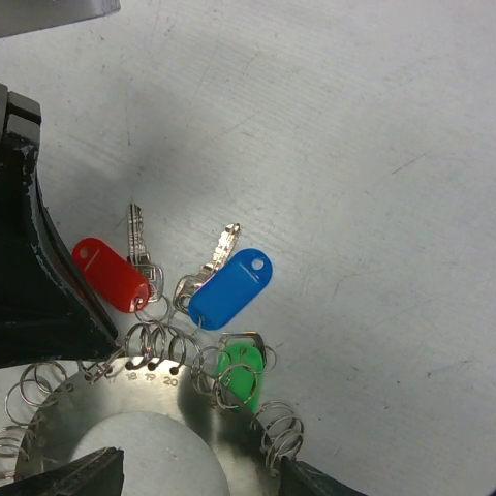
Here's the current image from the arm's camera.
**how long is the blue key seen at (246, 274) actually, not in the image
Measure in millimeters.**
46 mm

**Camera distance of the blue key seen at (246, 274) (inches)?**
7.6 in

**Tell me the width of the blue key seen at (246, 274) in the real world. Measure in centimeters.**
2.0 cm

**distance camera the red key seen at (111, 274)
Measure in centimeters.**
19.6 cm

